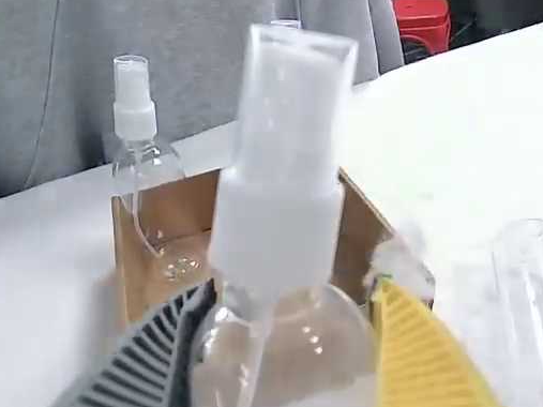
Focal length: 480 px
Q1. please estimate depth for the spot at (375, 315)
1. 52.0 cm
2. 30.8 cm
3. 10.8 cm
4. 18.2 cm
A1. 3. 10.8 cm

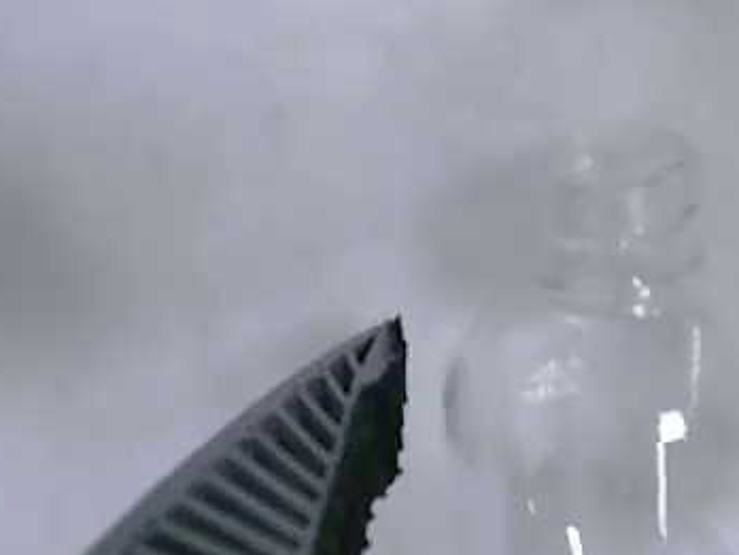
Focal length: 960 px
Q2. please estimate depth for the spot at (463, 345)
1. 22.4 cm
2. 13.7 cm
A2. 2. 13.7 cm

